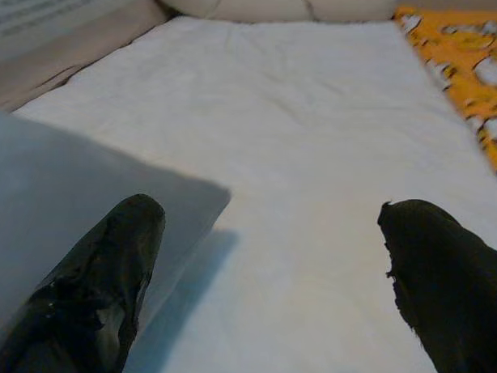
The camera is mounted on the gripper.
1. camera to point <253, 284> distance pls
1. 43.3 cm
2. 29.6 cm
2
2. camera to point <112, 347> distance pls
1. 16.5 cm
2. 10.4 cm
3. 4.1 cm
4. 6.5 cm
4
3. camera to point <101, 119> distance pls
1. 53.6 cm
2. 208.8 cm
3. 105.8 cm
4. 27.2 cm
1
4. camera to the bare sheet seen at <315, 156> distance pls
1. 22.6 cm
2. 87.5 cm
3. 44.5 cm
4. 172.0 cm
3
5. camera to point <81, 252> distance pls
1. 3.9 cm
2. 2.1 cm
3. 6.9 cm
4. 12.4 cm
3
